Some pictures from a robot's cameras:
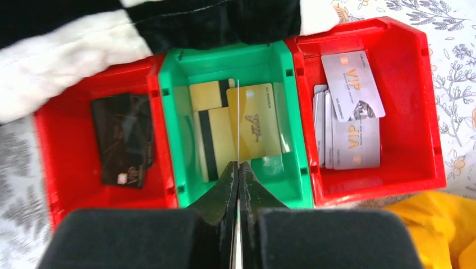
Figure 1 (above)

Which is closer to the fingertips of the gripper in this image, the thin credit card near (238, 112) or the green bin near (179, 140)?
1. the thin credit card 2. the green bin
2
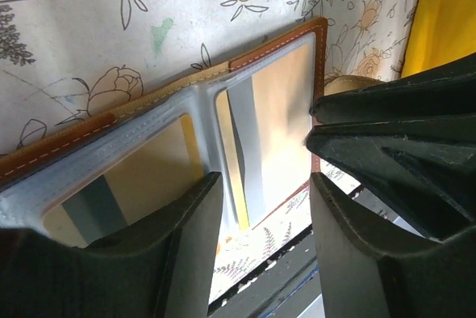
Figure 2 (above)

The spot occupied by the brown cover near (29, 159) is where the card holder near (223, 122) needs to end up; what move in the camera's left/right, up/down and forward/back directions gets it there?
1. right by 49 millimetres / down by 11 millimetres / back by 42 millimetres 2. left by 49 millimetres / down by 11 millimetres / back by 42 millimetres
2
